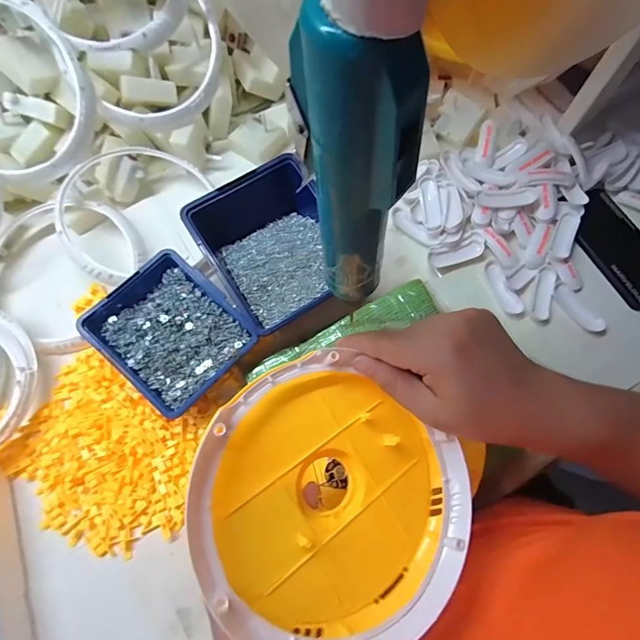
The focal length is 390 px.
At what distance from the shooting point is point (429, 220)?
1.564ft

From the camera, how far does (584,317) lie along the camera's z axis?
429mm

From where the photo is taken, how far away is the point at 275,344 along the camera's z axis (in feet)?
1.47

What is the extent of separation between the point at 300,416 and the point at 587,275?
0.40 m

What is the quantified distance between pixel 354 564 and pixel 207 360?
0.790ft

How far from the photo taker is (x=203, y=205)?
42.9 centimetres

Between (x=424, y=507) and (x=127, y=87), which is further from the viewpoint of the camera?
(x=127, y=87)

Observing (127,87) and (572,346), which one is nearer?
(572,346)

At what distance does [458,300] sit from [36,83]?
533mm

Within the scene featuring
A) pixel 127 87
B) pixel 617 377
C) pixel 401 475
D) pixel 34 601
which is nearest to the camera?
pixel 401 475

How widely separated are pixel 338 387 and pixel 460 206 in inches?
12.34

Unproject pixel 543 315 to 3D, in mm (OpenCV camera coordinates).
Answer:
(259, -6, 429)

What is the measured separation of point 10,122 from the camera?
1.628 ft

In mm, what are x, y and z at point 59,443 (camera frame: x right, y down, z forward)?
(-266, 128, 412)

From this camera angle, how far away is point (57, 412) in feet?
1.41

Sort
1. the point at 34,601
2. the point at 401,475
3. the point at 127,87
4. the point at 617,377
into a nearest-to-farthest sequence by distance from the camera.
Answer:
the point at 401,475 → the point at 34,601 → the point at 617,377 → the point at 127,87

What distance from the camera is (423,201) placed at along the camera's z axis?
48.7 centimetres

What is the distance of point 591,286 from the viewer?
44.4cm

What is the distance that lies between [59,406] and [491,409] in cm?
43.6

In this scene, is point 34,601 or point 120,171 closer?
point 34,601

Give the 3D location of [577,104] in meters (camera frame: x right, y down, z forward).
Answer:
(0.322, -0.268, 0.471)

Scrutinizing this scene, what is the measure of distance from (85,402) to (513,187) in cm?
55.4

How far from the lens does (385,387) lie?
0.27 metres
